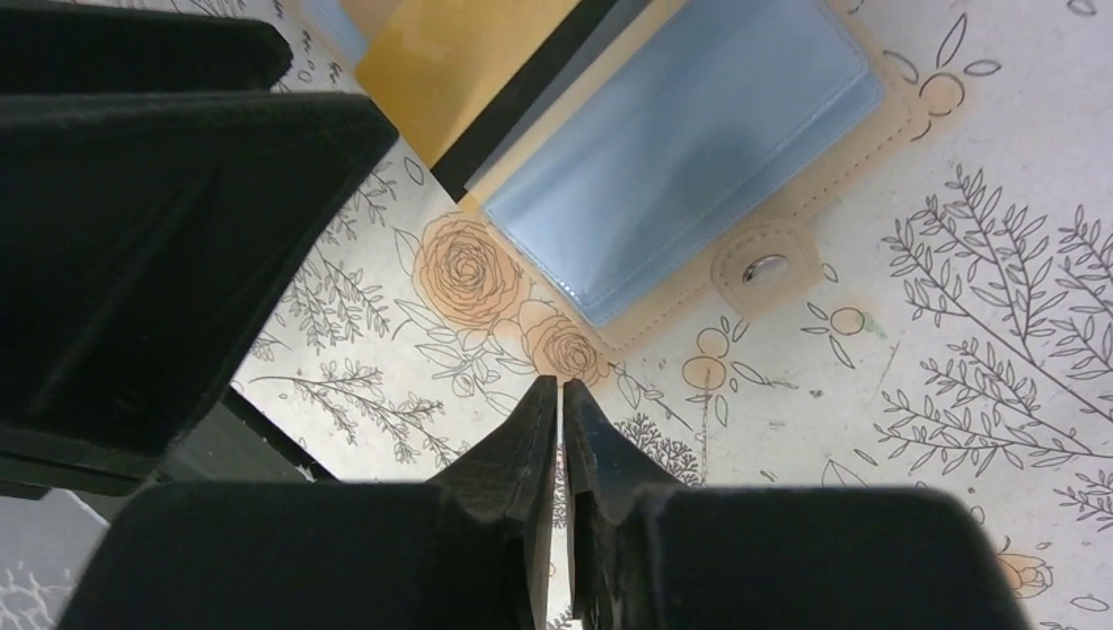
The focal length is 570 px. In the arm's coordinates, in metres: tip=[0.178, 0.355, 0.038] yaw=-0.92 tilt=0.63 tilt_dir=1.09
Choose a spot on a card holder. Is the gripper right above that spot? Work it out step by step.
Card holder: pixel (747, 84)
Spot straight below the gripper: (591, 348)
Error right in the image ~ 0.041 m
Error up in the image ~ 0.076 m
Image right, in the arm's axes = (cos(yaw), sin(yaw)) = (cos(-0.92), sin(-0.92)) = (0.606, -0.796)
Image up, in the arm's axes = (-sin(yaw), cos(yaw)) = (0.796, 0.606)
Move = error right * image right + error up * image up = 0.041 * (0.606, -0.796) + 0.076 * (0.796, 0.606) = (0.085, 0.013) m
Target = tip + move = (0.178, 0.355) + (0.085, 0.013) = (0.263, 0.368) m
Distance to move = sqrt(0.085**2 + 0.013**2) = 0.086 m
Lined up (within 0.02 m)? 0.086 >= 0.02, so no
